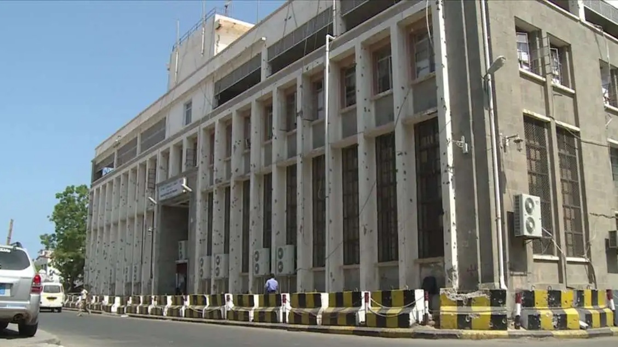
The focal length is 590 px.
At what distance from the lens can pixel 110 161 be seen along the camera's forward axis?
1801 inches

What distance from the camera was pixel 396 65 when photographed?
57.3ft

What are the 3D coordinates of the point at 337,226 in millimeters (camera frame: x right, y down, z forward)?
(938, 1758, 19531)

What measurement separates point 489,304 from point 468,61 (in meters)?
6.50

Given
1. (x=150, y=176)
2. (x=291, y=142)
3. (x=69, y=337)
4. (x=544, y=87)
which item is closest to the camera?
(x=69, y=337)

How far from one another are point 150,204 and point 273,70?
14.2 meters

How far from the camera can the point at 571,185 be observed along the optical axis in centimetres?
1788

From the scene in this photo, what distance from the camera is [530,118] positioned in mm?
16875

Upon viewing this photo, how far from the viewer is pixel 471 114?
1551cm

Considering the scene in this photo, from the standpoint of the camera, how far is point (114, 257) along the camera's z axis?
131ft

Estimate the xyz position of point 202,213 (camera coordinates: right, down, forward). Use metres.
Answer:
(-5.22, 1.95, 28.78)

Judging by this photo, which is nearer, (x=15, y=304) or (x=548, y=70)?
(x=15, y=304)

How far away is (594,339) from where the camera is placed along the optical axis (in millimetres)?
12914

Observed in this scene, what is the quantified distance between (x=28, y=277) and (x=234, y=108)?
15.6 m

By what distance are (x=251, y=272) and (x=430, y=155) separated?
1004cm

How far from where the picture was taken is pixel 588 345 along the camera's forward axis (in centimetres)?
1119

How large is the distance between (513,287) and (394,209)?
4311mm

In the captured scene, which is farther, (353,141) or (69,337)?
(353,141)

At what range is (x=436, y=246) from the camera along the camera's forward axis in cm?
1620

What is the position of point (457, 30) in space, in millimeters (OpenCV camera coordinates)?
(4119, -3967, 16266)

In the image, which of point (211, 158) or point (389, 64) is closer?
point (389, 64)

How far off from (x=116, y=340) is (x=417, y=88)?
1061 cm

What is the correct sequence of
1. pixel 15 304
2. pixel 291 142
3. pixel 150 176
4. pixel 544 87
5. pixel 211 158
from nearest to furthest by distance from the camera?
pixel 15 304
pixel 544 87
pixel 291 142
pixel 211 158
pixel 150 176
